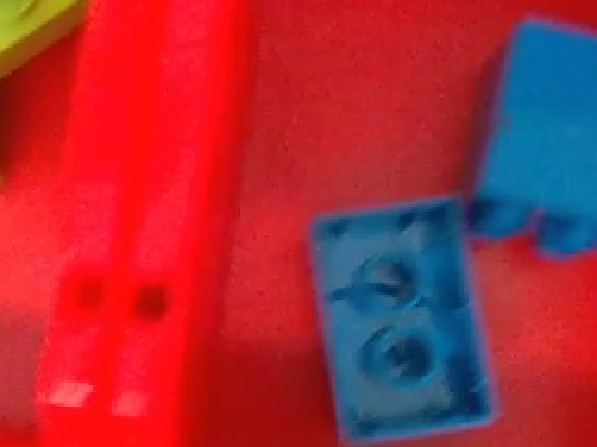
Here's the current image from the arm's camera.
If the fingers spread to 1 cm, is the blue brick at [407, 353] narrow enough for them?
No
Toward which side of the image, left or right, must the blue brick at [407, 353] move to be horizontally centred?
Left
